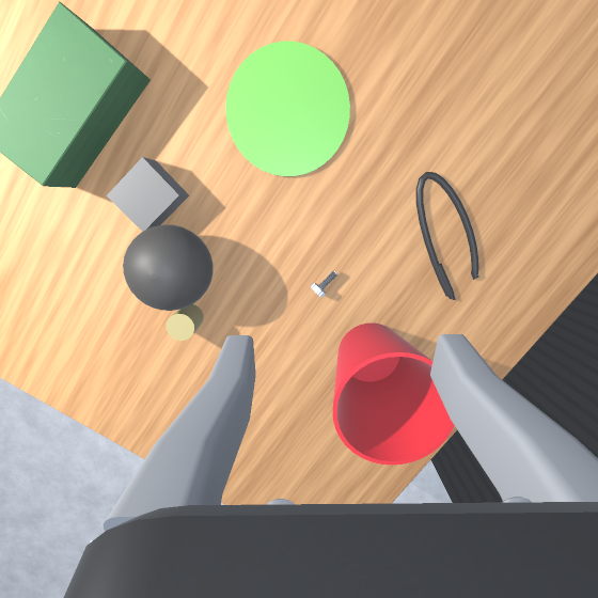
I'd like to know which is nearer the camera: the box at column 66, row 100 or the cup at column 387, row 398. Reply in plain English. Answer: Of the box at column 66, row 100 and the cup at column 387, row 398, the shallower in depth is the box.
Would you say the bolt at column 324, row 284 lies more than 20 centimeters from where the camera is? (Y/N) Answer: Y
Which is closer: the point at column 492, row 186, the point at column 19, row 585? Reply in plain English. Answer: Of the point at column 492, row 186 and the point at column 19, row 585, the camera is closer to the point at column 492, row 186.
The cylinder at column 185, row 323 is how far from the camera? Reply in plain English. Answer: Looking through the camera, the cylinder at column 185, row 323 is about 32.1 centimeters away.
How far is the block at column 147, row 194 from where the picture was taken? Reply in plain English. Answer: In this image, the depth of the block at column 147, row 194 is roughly 29.8 centimeters.
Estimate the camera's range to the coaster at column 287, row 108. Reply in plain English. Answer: The distance from the camera to the coaster at column 287, row 108 comes out to 30.4 centimeters.
